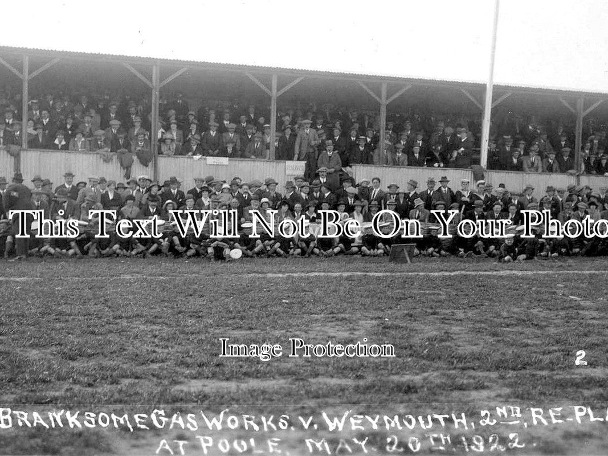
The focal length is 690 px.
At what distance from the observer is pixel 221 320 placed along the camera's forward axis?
5878 millimetres

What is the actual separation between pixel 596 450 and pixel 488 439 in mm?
609

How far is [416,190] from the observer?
8088 mm

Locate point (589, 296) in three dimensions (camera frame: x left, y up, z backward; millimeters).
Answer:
(-2649, -637, -6426)

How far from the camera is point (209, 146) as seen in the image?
1343 cm

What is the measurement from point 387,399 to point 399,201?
3.62 m

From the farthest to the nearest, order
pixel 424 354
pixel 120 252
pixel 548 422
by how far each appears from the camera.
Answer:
pixel 120 252
pixel 424 354
pixel 548 422

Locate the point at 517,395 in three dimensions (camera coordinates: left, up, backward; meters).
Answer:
(-1.40, -1.10, -4.54)

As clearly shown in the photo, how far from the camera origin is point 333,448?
392 cm

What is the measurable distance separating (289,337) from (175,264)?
2.65m

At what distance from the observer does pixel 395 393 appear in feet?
14.8

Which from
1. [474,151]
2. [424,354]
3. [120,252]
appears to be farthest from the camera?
[474,151]

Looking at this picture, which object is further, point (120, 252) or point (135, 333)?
point (120, 252)

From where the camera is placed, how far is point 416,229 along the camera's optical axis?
662cm

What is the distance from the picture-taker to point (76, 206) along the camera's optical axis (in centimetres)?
676

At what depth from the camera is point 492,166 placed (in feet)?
35.0

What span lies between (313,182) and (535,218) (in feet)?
13.2

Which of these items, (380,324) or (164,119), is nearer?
(380,324)

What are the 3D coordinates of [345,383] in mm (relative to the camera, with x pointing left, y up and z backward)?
(-270, -1021, -4561)

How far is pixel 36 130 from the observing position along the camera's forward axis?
40.7 feet

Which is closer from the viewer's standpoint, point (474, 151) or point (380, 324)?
point (380, 324)

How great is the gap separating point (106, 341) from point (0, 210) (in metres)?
2.00

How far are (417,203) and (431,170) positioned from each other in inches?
192
